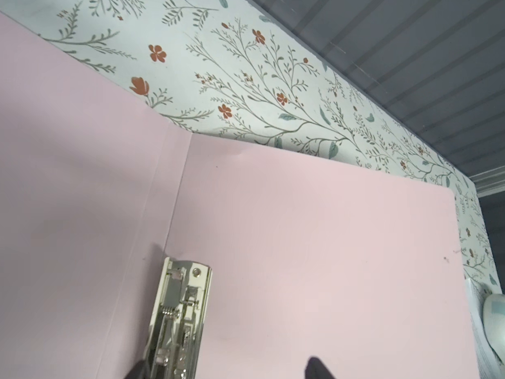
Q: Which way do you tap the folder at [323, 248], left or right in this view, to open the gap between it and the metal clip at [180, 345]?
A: right
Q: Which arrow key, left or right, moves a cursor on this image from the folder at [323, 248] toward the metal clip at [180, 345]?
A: left
